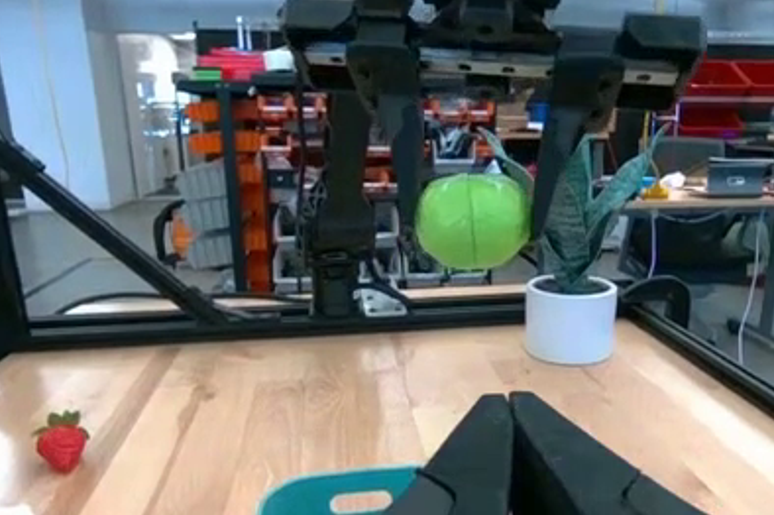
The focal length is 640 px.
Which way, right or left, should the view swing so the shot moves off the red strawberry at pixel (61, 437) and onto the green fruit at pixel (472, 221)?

Right

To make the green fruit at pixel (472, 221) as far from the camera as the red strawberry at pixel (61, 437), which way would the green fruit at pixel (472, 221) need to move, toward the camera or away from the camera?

Away from the camera

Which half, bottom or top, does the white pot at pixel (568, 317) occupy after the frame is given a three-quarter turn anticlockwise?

Bottom

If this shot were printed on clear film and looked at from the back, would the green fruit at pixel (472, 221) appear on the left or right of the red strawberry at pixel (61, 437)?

Left

